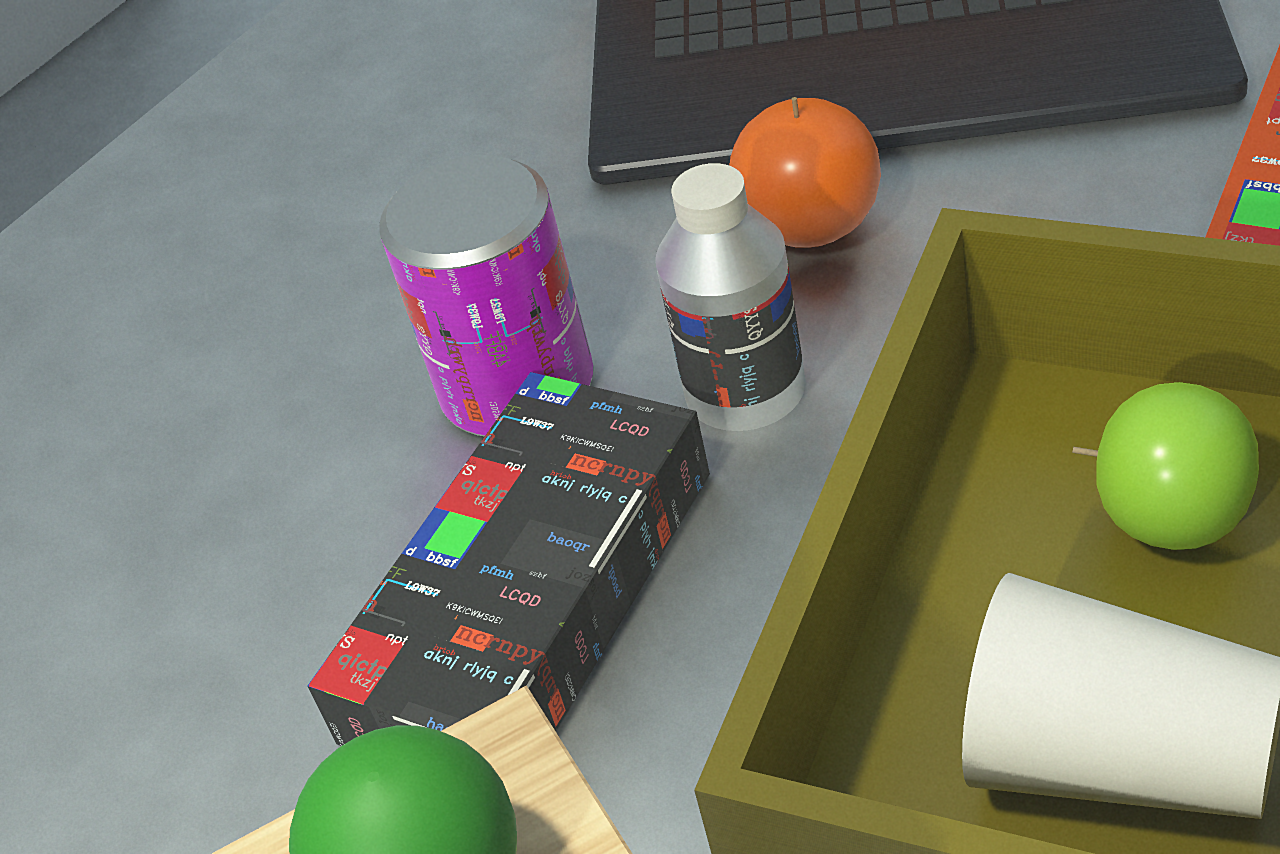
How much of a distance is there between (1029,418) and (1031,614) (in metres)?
0.181

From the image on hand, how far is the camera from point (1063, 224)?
761 mm

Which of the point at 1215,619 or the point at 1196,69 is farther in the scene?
the point at 1196,69

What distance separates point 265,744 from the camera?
739 mm

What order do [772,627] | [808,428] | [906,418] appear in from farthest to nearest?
[808,428], [906,418], [772,627]

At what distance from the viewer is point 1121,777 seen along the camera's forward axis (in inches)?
23.94

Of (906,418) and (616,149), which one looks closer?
(906,418)

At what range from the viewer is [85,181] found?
3.417ft

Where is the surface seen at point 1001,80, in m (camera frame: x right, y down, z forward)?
(0.185, -0.177, 0.941)

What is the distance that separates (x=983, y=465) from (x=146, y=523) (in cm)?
37.6

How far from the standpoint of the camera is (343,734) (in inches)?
28.39

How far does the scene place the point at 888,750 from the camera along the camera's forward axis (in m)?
0.683

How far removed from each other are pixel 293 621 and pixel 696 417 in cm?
19.2

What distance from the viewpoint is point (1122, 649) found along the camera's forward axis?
0.610 metres

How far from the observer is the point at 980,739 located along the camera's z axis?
2.025ft

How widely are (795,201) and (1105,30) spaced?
22.4cm

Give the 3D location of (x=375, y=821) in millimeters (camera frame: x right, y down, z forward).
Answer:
(-63, 93, 436)
